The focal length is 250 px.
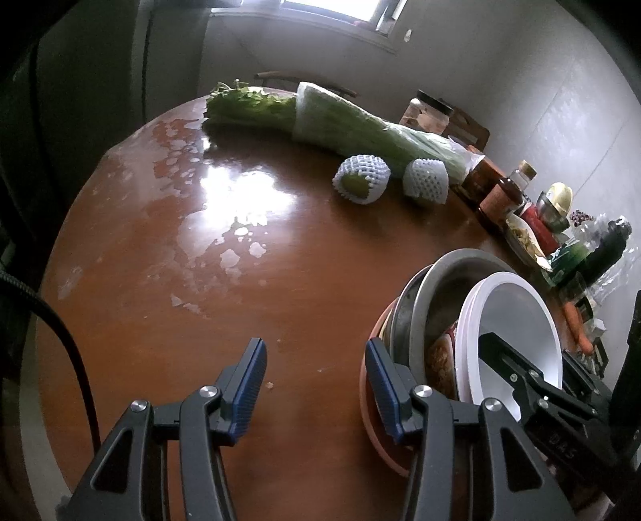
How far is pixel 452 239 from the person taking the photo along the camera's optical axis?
297 mm

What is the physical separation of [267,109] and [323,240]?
0.653 feet

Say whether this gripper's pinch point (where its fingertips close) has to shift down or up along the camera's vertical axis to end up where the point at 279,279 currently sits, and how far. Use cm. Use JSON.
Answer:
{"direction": "up", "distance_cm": 3.5}

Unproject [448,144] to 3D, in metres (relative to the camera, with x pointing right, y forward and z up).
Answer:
(0.214, 0.318, 0.222)

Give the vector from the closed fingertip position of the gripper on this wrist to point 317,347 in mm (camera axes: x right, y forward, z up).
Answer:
(0, 30, -10)

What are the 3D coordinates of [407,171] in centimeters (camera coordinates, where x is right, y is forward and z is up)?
(11.5, 28.3, 14.1)

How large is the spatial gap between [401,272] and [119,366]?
0.793ft

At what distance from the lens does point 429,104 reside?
1.242ft

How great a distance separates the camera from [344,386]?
150mm

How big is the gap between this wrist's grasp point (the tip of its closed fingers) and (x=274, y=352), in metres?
0.035

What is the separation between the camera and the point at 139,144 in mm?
221

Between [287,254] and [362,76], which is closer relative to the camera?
[287,254]

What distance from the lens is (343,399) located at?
145mm

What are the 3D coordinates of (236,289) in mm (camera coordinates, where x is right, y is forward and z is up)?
(-57, 165, -7)

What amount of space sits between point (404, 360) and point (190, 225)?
0.604 ft

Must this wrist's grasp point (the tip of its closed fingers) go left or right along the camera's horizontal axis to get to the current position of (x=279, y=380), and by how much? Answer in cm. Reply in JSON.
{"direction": "left", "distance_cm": 2.3}

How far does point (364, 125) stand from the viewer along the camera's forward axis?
26.0 cm

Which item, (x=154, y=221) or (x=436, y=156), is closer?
(x=154, y=221)

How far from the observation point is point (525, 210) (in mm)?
435

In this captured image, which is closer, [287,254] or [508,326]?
[508,326]

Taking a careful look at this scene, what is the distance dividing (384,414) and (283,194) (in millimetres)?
215

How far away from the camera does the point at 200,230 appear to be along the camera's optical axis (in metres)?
0.181

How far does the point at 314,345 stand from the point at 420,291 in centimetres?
7.7

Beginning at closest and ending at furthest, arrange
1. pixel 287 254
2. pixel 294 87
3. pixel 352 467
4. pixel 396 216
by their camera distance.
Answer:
1. pixel 352 467
2. pixel 287 254
3. pixel 396 216
4. pixel 294 87

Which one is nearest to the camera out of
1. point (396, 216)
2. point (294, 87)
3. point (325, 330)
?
point (325, 330)

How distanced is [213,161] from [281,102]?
118 mm

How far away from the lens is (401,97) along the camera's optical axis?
1.008 meters
